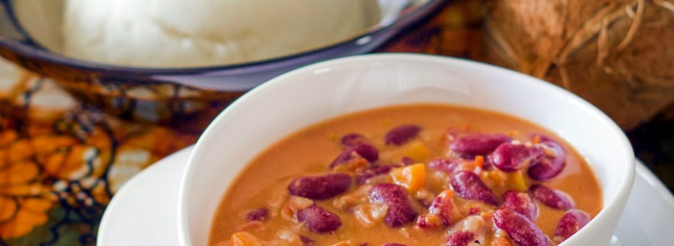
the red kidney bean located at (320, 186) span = 17 millimetres
